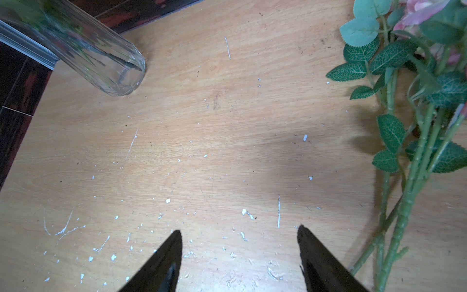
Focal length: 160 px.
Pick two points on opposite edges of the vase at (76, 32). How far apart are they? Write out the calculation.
Real size ≈ 8.2 cm
Opposite edges: (59, 57), (89, 15)
Size in pixels = √((89 - 59)² + (57 - 15)²) = 52 px
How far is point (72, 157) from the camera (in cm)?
35.3
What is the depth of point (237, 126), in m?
0.236
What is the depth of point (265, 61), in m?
0.253
